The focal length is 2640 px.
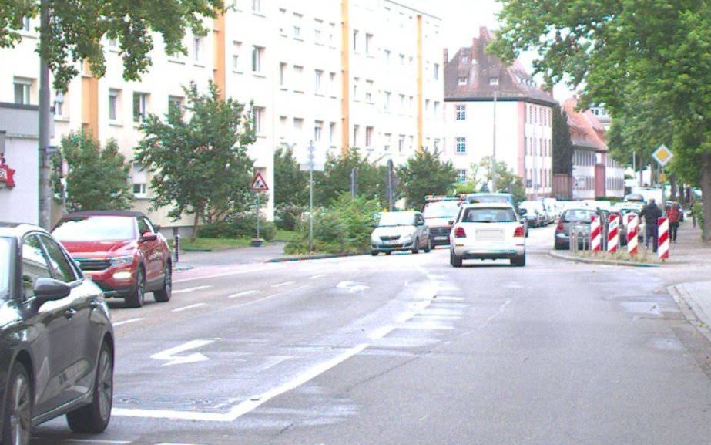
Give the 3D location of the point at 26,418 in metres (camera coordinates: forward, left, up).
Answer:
(14.88, 1.85, -1.09)

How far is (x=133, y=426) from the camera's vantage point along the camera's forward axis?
712 inches

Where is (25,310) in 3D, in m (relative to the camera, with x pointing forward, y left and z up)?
(16.03, 1.99, -0.53)

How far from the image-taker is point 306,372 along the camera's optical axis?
86.6 feet

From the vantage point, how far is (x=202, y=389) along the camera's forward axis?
76.8 feet

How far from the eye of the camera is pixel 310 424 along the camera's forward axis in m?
19.8

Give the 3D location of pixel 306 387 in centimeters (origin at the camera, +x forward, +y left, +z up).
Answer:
(2381, 44, -148)

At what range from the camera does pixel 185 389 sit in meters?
23.3

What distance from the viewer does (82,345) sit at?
1627 centimetres

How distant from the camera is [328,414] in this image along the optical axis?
2079 cm

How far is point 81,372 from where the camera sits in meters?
16.3

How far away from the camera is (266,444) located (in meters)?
17.8
